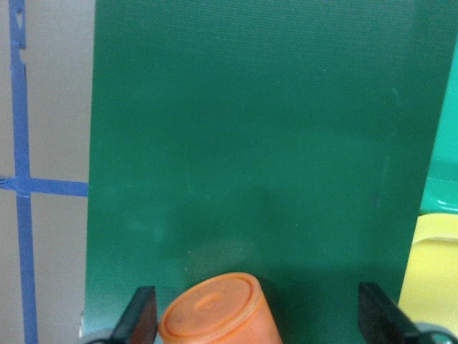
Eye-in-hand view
The orange cylinder sits on which side of the fingers, left or right? left
